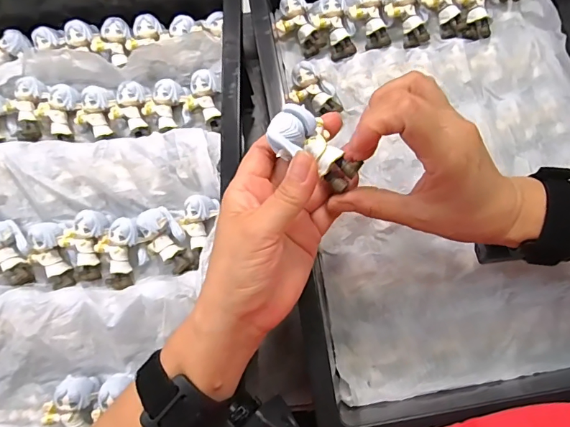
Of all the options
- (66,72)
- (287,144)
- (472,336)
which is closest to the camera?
(287,144)

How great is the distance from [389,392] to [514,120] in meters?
0.284

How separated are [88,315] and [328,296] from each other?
0.654ft

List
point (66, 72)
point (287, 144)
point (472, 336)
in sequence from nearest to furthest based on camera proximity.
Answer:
point (287, 144), point (472, 336), point (66, 72)

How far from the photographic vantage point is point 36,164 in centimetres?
39.7

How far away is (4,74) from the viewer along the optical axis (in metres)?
0.447

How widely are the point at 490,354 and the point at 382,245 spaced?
13.0 cm

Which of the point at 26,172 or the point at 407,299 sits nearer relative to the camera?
the point at 407,299

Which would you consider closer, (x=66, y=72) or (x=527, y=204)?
(x=527, y=204)

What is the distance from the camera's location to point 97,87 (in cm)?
42.3

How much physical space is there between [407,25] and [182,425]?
1.321 feet

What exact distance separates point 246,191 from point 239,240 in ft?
0.129

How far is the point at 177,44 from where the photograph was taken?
40.5 centimetres

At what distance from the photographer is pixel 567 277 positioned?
1.113 ft

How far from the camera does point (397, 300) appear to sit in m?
0.355

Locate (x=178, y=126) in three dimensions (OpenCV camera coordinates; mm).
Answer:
(-99, -83, 418)

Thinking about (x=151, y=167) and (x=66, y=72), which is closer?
(x=151, y=167)

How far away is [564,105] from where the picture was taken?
389 millimetres

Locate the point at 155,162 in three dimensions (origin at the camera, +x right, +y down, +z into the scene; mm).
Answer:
(-113, -45, 391)

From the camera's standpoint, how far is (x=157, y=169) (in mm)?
391

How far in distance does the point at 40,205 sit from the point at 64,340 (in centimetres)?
12.7

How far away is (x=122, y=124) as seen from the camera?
0.432 m

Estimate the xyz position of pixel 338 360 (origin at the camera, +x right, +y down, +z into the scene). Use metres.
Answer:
(0.048, 0.127, 0.353)
